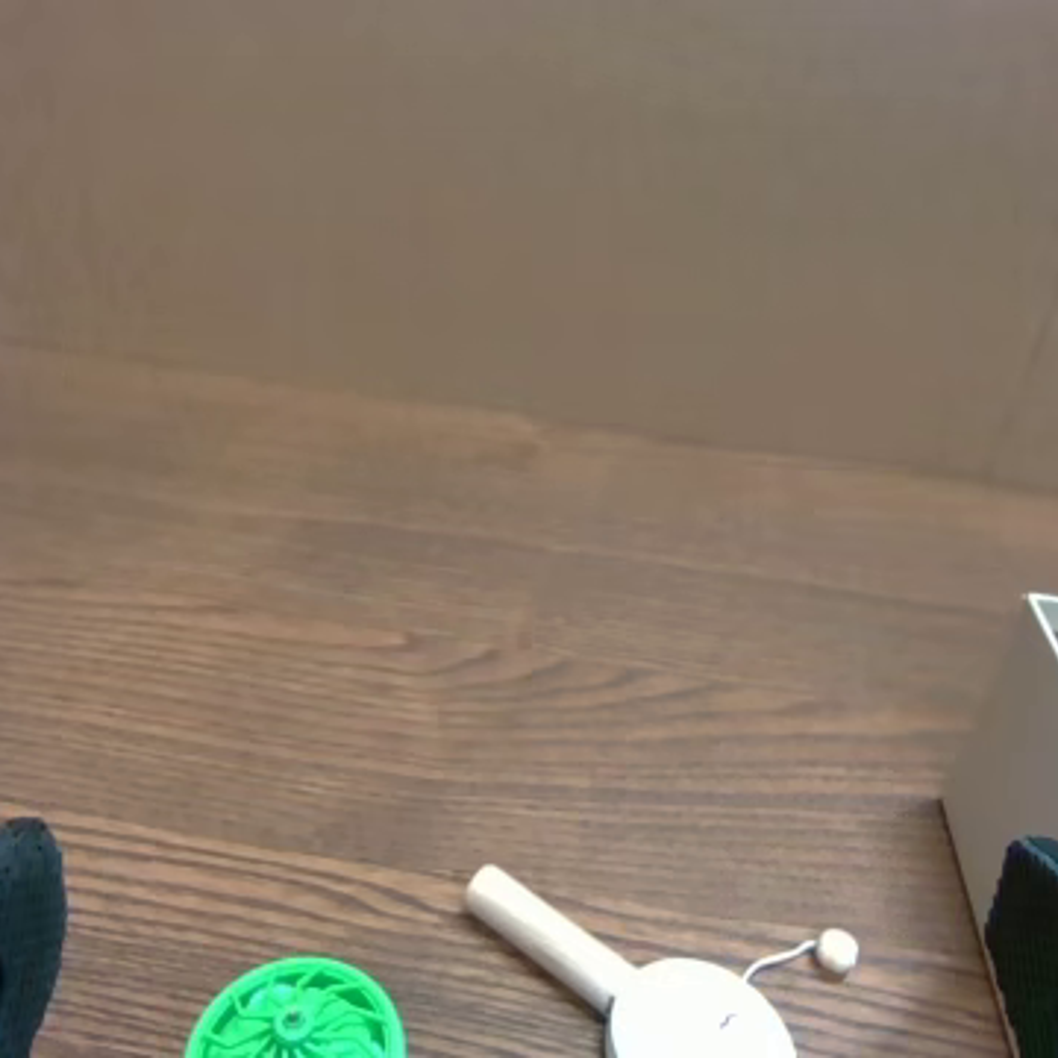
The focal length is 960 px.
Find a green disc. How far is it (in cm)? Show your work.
Position in the image: (307, 1009)
Endpoints: (210, 1006), (392, 1006)
Size in pixels = 392 - 210 = 182 px
Actual size: about 4.4 cm
Depth = focal length * actual size / size in pixels = 960 * 4.4 / 182 = 23.2 cm
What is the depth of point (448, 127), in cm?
53.9
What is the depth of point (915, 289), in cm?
55.6
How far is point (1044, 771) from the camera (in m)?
0.28
